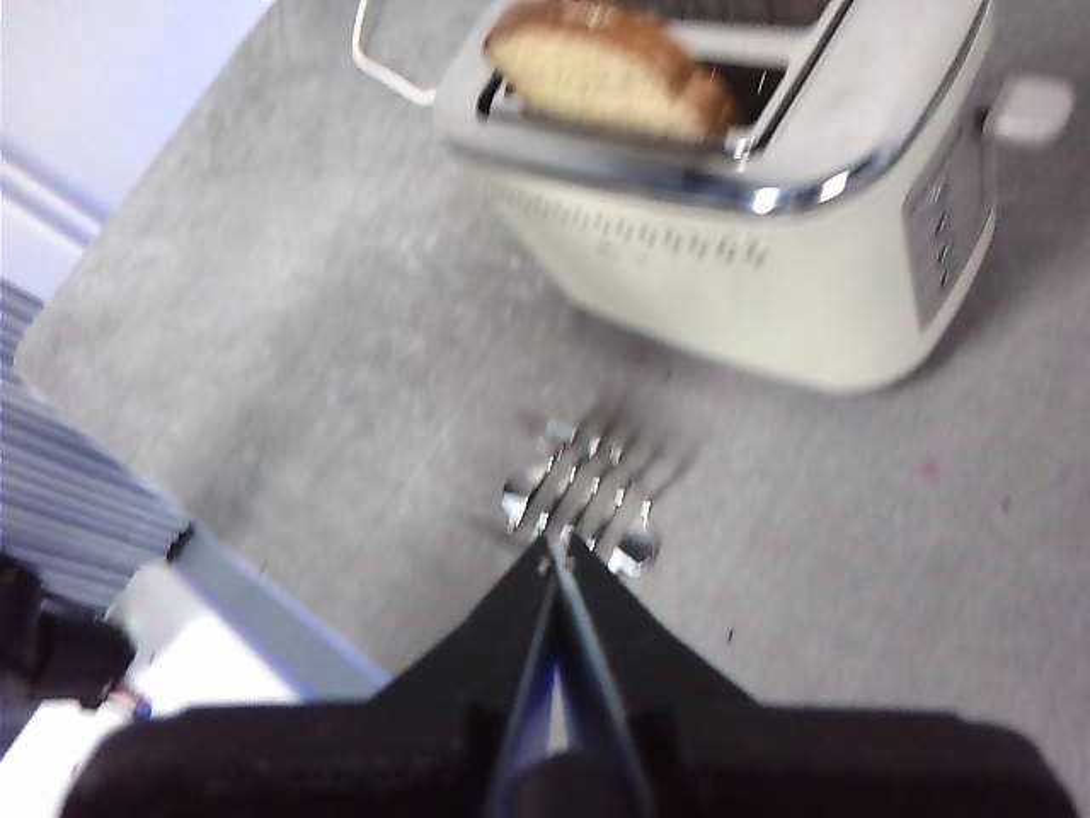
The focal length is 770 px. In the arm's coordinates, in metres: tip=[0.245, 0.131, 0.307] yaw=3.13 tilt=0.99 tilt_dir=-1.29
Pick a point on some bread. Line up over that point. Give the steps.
Bread: at (588, 63)
Where the gripper would land: (805, 786)
Error right in the picture ≈ -0.019 m
Error up in the picture ≈ 0.240 m
Picture right, in the arm's axes = (cos(yaw), sin(yaw)) = (cos(3.13), sin(3.13)) = (-1.000, 0.012)
Picture up, in the arm's axes = (-sin(yaw), cos(yaw)) = (-0.012, -1.000)
Move = error right * picture right + error up * picture up = -0.019 * (-1.000, 0.012) + 0.240 * (-0.012, -1.000) = (0.016, -0.240) m
Target = tip + move = (0.245, 0.131) + (0.016, -0.240) = (0.261, -0.109) m
Length of the move = sqrt(0.016^2 + (-0.240)^2) = 0.241 m
Lined up to begin with (within 0.02 m)? 0.241 >= 0.02, so no
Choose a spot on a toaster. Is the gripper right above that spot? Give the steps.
Toaster: at (808, 251)
Where the gripper would land: (805, 786)
Error right in the picture ≈ 0.048 m
Error up in the picture ≈ 0.172 m
Picture right, in the arm's axes = (cos(yaw), sin(yaw)) = (cos(3.13), sin(3.13)) = (-1.000, 0.012)
Picture up, in the arm's axes = (-sin(yaw), cos(yaw)) = (-0.012, -1.000)
Move = error right * picture right + error up * picture up = 0.048 * (-1.000, 0.012) + 0.172 * (-0.012, -1.000) = (-0.050, -0.171) m
Target = tip + move = (0.245, 0.131) + (-0.050, -0.171) = (0.195, -0.040) m
Length of the move = sqrt((-0.050)^2 + (-0.171)^2) = 0.178 m
Lined up (within 0.02 m)? 0.178 >= 0.02, so no
